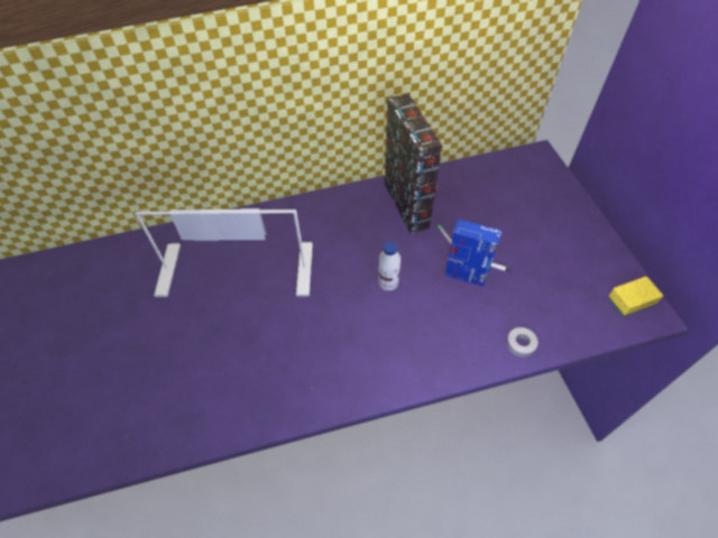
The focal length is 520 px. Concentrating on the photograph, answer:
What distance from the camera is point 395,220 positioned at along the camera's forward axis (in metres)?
1.39

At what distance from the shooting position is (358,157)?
150.2 centimetres

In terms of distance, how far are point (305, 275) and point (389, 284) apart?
0.690 ft

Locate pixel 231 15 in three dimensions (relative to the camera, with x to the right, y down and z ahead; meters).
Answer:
(-0.267, -0.533, 1.078)

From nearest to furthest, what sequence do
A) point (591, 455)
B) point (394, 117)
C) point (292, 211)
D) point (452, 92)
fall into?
1. point (292, 211)
2. point (394, 117)
3. point (452, 92)
4. point (591, 455)

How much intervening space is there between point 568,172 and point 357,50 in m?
0.69

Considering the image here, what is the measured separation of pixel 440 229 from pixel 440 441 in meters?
0.96

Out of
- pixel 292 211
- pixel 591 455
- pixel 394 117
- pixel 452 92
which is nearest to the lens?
pixel 292 211

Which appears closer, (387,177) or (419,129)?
(419,129)

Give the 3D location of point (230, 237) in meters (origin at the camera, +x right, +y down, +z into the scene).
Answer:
(-0.295, -0.074, 1.181)

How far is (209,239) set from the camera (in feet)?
3.89

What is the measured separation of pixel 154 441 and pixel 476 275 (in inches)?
31.57

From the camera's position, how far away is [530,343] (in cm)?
115.7

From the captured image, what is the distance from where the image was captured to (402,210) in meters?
1.38

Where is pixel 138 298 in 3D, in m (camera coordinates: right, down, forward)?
(-0.545, 0.073, 1.262)

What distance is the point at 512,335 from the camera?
3.834 feet

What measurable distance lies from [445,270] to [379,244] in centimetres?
18.8

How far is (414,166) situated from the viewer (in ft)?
3.89

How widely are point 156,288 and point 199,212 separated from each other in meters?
0.27

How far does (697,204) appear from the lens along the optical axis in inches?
49.24

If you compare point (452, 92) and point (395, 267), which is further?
point (452, 92)

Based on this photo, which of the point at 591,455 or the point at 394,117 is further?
the point at 591,455

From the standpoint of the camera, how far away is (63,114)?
1145mm
